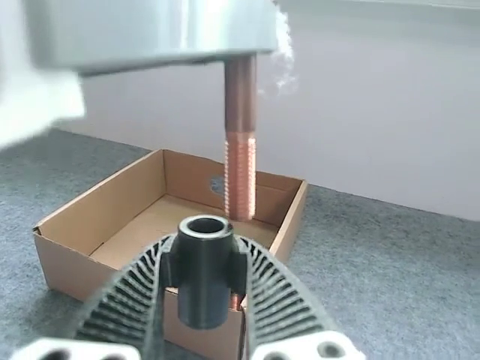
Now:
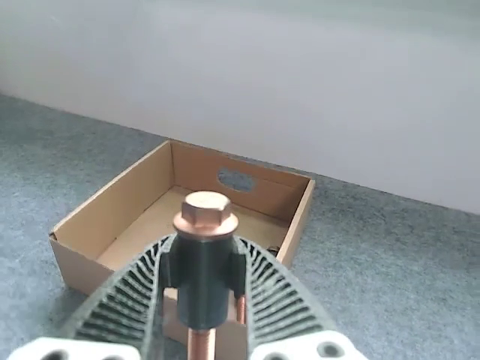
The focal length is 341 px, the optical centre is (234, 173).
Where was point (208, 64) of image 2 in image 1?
[200, 77]
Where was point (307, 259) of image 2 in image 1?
[301, 262]
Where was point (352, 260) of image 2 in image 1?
[347, 263]
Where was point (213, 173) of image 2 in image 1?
[205, 179]
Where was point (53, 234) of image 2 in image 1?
[37, 229]
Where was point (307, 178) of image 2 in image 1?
[300, 181]
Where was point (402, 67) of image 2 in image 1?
[388, 73]
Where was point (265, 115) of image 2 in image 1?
[256, 125]
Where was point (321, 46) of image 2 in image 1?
[309, 56]
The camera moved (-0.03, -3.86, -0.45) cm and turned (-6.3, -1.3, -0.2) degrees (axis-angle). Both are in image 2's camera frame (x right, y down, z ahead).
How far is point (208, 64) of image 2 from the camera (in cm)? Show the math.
Same point in image 1: (200, 77)
Lens distortion: small
With the camera's turn undone = (200, 77) rotated by (6.3, 1.3, 0.2) degrees = (207, 35)
Disparity in y = 35 − 64 = -29 px
Pixels from centre = 35 − 173 = -138 px
Depth = (focal length × move down − pixels from centre × move ahead) ÷ disparity = (341 × (-3.86) − (-138) × (-0.45)) ÷ (-29) = (-1316.26 − 62.1) ÷ (-29) = -1378.36 ÷ (-29) = 47.5 cm
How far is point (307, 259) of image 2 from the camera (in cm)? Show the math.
Same point in image 1: (301, 262)
Lens distortion: small
With the camera's turn undone = (301, 262) rotated by (6.3, 1.3, 0.2) degrees = (307, 223)
Disparity in y = 223 − 259 = -36 px
Pixels from centre = 223 − 173 = 50 px
Depth = (focal length × move down − pixels from centre × move ahead) ÷ disparity = (341 × (-3.86) − 50 × (-0.45)) ÷ (-36) = (-1316.26 − (-22.5)) ÷ (-36) = -1293.76 ÷ (-36) = 35.9 cm
